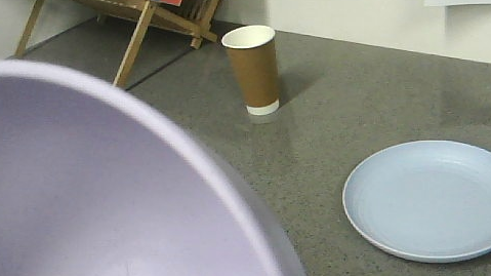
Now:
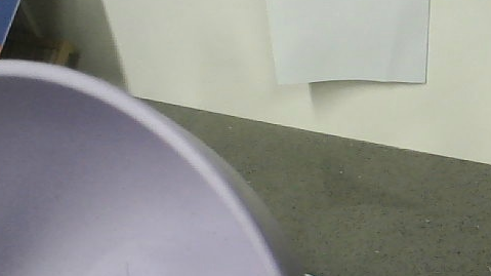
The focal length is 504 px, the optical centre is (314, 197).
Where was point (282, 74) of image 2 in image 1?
out of view
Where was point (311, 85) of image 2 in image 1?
[447, 8]
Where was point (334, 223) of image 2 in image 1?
[472, 118]
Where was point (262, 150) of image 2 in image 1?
[398, 67]
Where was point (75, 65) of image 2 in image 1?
out of view
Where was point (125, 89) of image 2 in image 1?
[265, 21]
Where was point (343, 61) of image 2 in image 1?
out of view
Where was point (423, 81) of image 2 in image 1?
out of view
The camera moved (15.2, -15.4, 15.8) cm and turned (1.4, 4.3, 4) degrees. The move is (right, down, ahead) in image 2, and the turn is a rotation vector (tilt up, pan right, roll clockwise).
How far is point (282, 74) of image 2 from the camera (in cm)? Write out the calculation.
In image 1: out of view, so can't triangulate
Estimated depth ~ 71.7 cm
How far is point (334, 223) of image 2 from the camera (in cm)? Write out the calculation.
In image 1: (472, 118)
Lens distortion: small
Without the rotation = (472, 118) rotated by (-1.4, -4.3, -4) degrees = (426, 123)
Shift in y = 123 - 223 = -100 px
Pixels from centre = 123 - 197 = -74 px
Depth = (focal length * move down - pixels from centre * move ahead) / shift = (504 * (-15.4) - (-74) * 15.8) / (-100) = (-7761.6 - (-1169.2)) / (-100) = -6592.4 / (-100) = 65.9 cm
